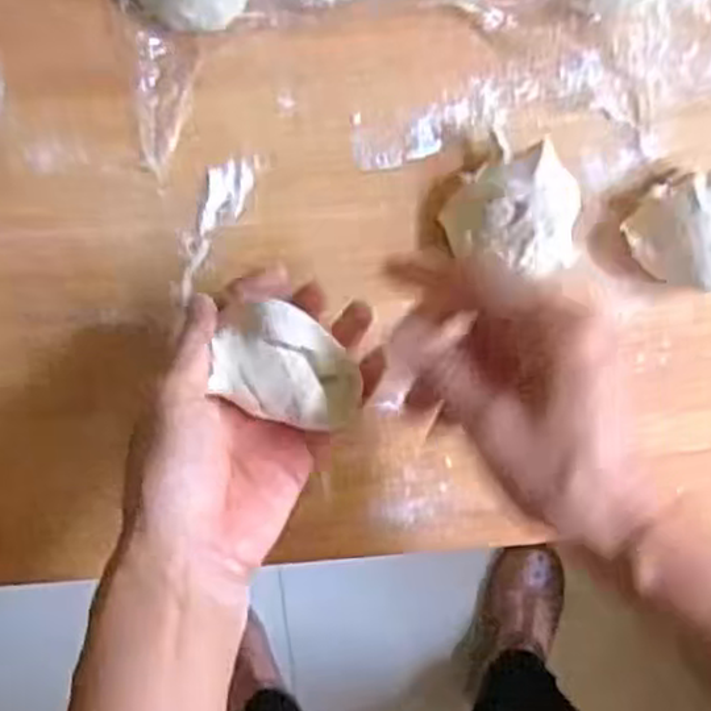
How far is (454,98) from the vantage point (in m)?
0.50

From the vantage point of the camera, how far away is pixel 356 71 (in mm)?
491

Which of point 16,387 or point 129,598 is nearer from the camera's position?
point 129,598

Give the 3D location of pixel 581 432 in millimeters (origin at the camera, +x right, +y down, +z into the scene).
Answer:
(82, 30, 339)

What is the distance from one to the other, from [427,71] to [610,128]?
9.7 centimetres

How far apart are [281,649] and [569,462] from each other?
946mm

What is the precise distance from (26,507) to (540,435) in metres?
0.27

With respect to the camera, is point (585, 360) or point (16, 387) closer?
point (585, 360)

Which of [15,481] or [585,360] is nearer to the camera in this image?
[585,360]

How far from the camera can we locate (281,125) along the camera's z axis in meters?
0.49

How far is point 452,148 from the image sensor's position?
0.50 meters

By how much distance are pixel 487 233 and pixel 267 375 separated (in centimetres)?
13.4

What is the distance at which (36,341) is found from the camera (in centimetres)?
47.0

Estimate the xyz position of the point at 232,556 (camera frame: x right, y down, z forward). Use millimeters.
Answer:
(-51, 83, 371)

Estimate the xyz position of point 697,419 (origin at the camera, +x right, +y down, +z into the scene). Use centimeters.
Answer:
(18.1, 3.6, 49.6)

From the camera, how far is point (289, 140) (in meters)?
0.49

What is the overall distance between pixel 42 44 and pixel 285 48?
0.12m

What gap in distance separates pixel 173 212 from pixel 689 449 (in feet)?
0.97

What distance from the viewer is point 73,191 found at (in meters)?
0.48

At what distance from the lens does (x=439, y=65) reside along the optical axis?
1.621 feet

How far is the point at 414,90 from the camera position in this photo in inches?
19.45
